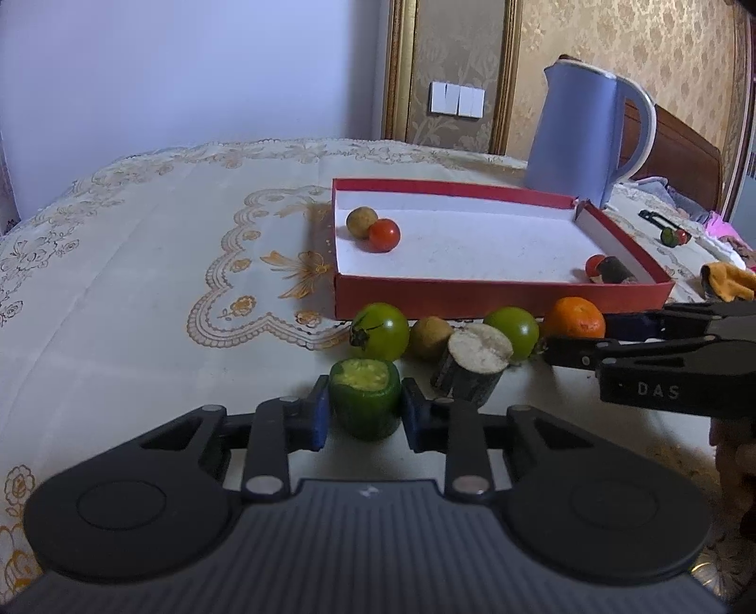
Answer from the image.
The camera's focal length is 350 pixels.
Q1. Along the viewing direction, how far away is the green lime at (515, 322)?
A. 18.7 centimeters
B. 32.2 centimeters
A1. A.

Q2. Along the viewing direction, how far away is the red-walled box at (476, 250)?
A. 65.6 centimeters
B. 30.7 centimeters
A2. B.

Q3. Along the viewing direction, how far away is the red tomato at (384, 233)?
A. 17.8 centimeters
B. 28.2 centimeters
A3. B.

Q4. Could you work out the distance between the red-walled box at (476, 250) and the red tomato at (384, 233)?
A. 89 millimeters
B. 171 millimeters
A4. A.

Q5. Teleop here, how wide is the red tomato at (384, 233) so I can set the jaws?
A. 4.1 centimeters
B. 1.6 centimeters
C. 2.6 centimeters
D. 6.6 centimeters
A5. C.

